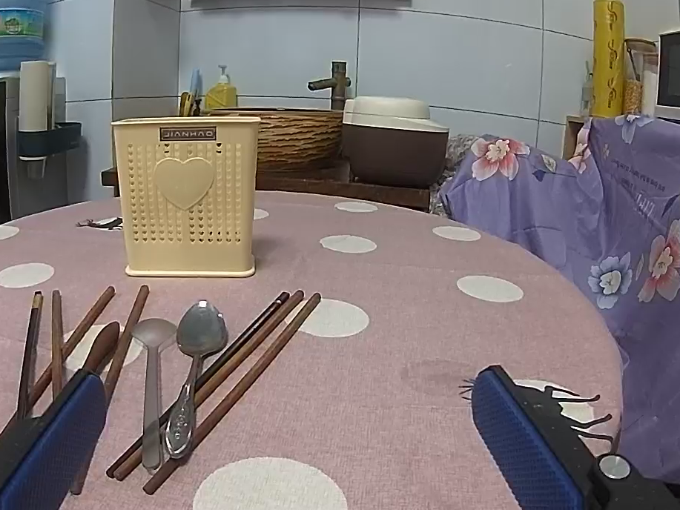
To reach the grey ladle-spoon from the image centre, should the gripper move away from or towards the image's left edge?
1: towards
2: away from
1
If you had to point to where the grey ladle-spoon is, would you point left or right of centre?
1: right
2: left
2
